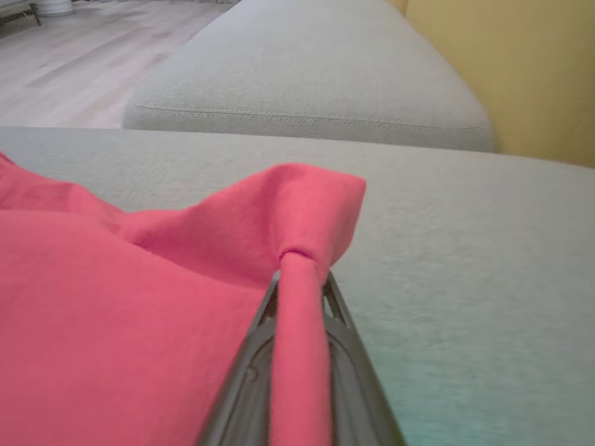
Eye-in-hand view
Tell me if point (343, 60) is nearer to the camera than 1 metre.
Answer:
yes
Where along the depth axis is point (422, 376), counting from the camera (m)?
Answer:
Roughly 0.127 metres.
In this picture, how far from the camera is point (499, 171) (m)?
Answer:
Close to 0.282 metres.
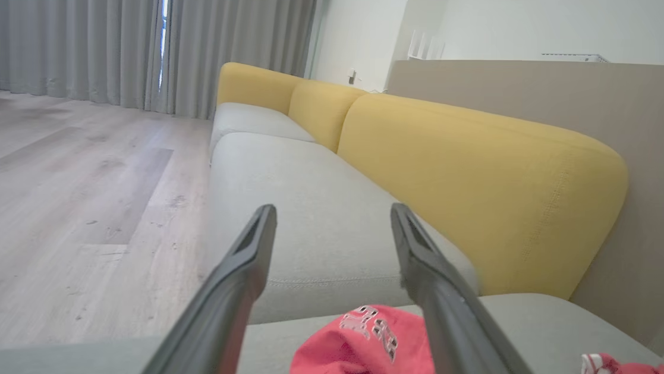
Tell me if point (420, 56) is nearer to the camera than 0.7 metres.
Answer:
no
Where along the depth axis is point (276, 194), counting from the camera (m)?
Answer:
Roughly 0.723 metres.
In this picture, how far from the camera is point (615, 251) (m)?
Answer:
Close to 0.717 metres.
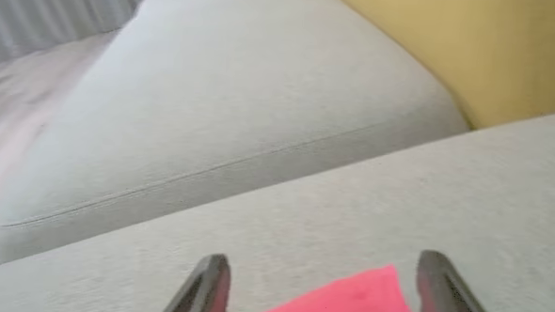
Tell me if point (381, 45) is nearer to the camera than 0.92 metres.
Answer:
yes
Where along the depth axis is point (23, 9), counting from the camera (m)?
Answer:
Roughly 3.449 metres.
In this picture, how far from the camera is point (515, 23) (m)?
Answer:
Close to 0.441 metres.
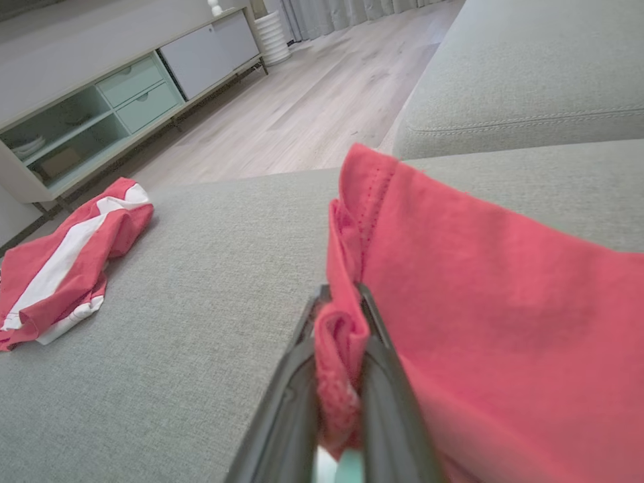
Tell me if point (196, 259) is nearer to the camera than 0.5 metres.
Answer:
yes
Where along the depth axis is point (516, 283), counting from the camera (m)?
Answer:
Roughly 0.137 metres.
In this picture, how far from the camera is point (92, 139) (m)?
Answer:
Close to 2.013 metres.
